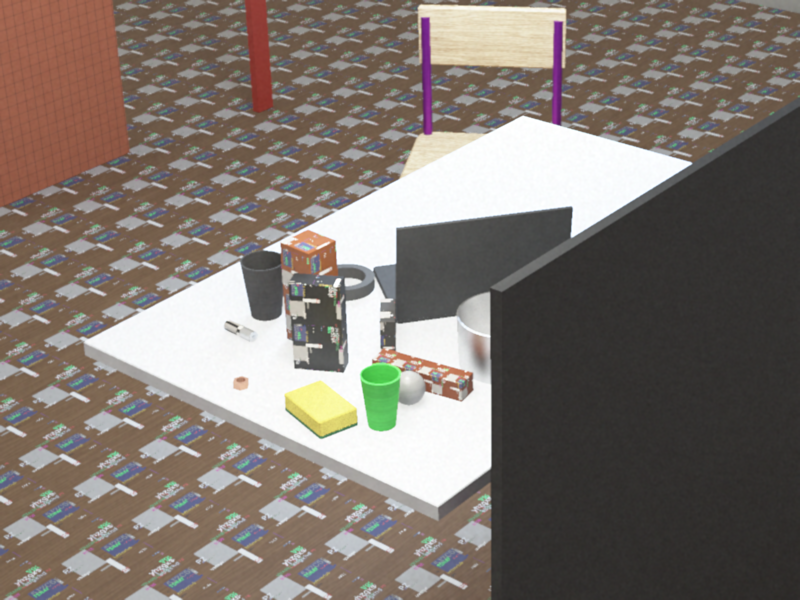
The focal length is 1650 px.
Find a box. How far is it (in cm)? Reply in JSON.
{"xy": [319, 322], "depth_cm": 280.0}
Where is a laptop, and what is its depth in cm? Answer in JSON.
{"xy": [465, 258], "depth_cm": 293.3}
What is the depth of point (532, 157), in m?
3.632
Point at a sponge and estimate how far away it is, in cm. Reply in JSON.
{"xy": [321, 409], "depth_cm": 267.4}
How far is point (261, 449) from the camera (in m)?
4.242
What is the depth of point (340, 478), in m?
4.117
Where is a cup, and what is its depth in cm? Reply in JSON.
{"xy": [263, 284], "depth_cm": 296.4}
